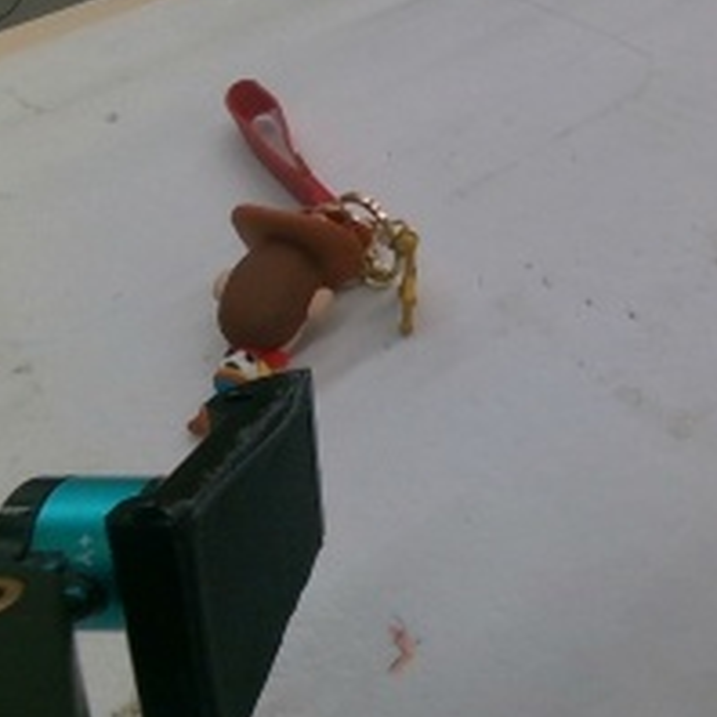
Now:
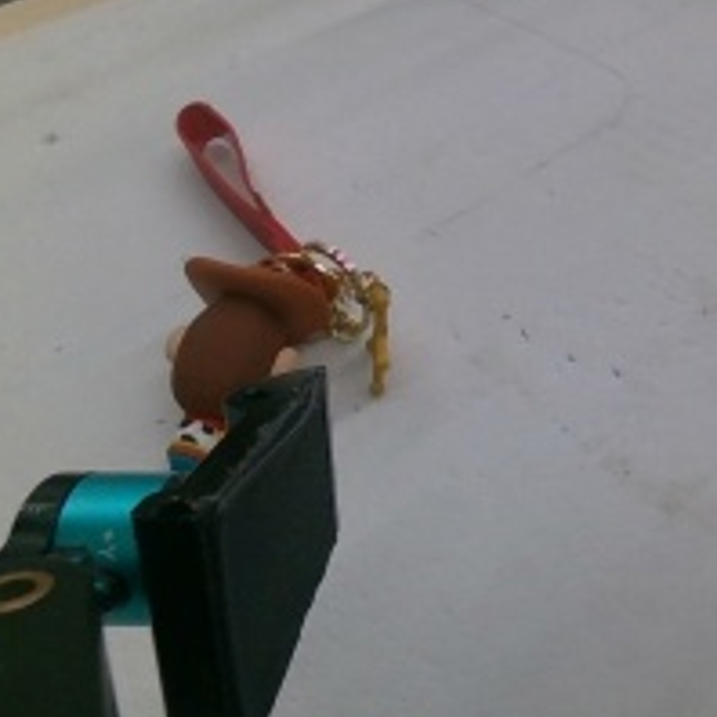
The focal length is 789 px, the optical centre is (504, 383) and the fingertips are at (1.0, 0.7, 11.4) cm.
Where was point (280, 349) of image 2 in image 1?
[317, 290]
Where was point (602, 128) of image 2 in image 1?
[625, 100]
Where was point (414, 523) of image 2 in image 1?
[437, 444]
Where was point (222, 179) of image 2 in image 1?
[268, 147]
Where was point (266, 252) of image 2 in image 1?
[306, 206]
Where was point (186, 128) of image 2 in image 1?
[235, 103]
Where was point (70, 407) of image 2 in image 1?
[127, 344]
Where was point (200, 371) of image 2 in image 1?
[243, 310]
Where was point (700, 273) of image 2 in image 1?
[715, 227]
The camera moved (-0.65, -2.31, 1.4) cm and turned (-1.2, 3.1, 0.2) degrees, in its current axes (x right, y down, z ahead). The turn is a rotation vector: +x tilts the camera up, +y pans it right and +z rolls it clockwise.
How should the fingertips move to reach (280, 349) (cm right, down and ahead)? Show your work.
Match in image 1: (317, 290)
Lens distortion: small
Corrected for the turn = (317, 290) rotated by (1.2, -3.1, -0.2) degrees = (270, 272)
Shift in y = 272 - 349 = -77 px
Pixels from centre = 272 - 383 = -111 px
Depth = (focal length * move down - pixels from centre * move ahead) / shift = (789 * (-2.31) - (-111) * 1.4) / (-77) = (-1822.59 - (-155.4)) / (-77) = -1667.19 / (-77) = 21.7 cm
Right of the camera = (x - centre x) * depth / focal length = (280 - 504) * 21.7 / 789 = -6.2 cm
Down from the camera = (y - centre y) * depth / focal length = (349 - 383) * 21.7 / 789 = -0.9 cm
From the fingertips = (right, down, depth) - fingertips = (-6.2, -0.9, 21.7) - (1.0, 0.7, 11.4) = (-7.2, -1.6, 10.3) cm
Is that point where the fingertips would close? no
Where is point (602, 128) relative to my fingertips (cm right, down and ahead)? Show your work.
Match in image 1: (625, 100)
Lens distortion: small
Corrected for the turn = (625, 100) rotated by (1.2, -3.1, -0.2) degrees = (581, 83)
Shift in y = 83 - 128 = -45 px
Pixels from centre = 83 - 383 = -300 px
Depth = (focal length * move down - pixels from centre * move ahead) / shift = (789 * (-2.31) - (-300) * 1.4) / (-45) = (-1822.59 - (-420)) / (-45) = -1402.59 / (-45) = 31.2 cm
Right of the camera = (x - centre x) * depth / focal length = (602 - 504) * 31.2 / 789 = 3.9 cm
Down from the camera = (y - centre y) * depth / focal length = (128 - 383) * 31.2 / 789 = -10.1 cm
From the fingertips = (right, down, depth) - fingertips = (3.9, -10.1, 31.2) - (1.0, 0.7, 11.4) = (2.9, -10.8, 19.8) cm
Is that point where the fingertips would close? no
